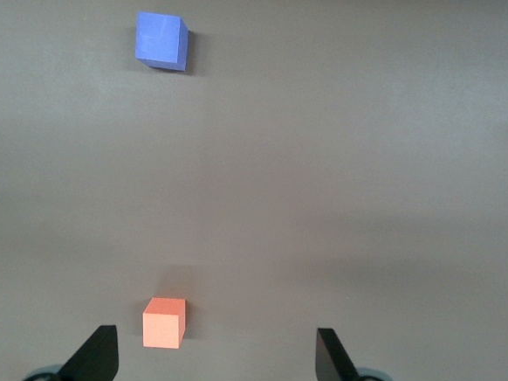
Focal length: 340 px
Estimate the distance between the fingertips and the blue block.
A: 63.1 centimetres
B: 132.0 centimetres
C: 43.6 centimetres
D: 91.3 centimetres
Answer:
C
